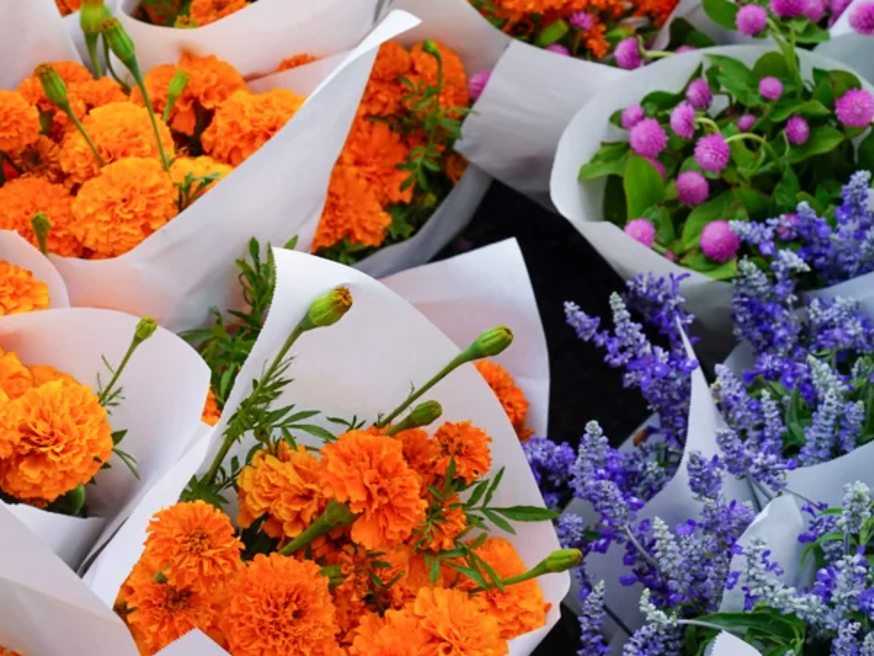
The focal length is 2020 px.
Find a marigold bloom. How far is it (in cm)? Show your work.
Pixel: (54, 442)
Edge pixels: (18, 498), (90, 389)
Size in pixels = sqrt((90 - 18)**2 + (498 - 389)**2) = 131 px
True size ~ 7.2 cm
Depth = focal length * true size / size in pixels = 2020 * 7.2 / 131 = 111.0 cm
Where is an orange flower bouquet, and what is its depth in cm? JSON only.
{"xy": [345, 528], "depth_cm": 116.8}
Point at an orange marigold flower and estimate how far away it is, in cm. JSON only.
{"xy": [464, 649], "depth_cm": 108.5}
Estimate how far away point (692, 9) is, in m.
1.588
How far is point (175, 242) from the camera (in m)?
1.253
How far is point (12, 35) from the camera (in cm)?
139.0
